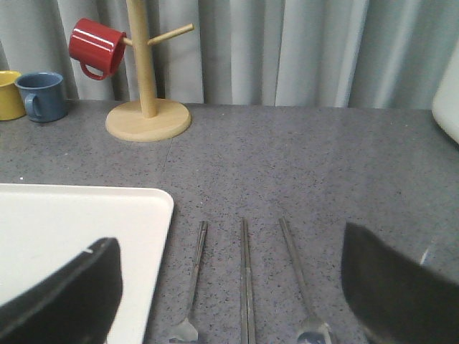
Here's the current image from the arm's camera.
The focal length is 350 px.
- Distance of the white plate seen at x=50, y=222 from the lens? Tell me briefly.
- I'd estimate 42.0 cm.
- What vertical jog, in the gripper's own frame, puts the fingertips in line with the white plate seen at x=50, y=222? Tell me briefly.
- The gripper should go 14.2 cm down.
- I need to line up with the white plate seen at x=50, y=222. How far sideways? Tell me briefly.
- My estimate is 21.4 cm left.
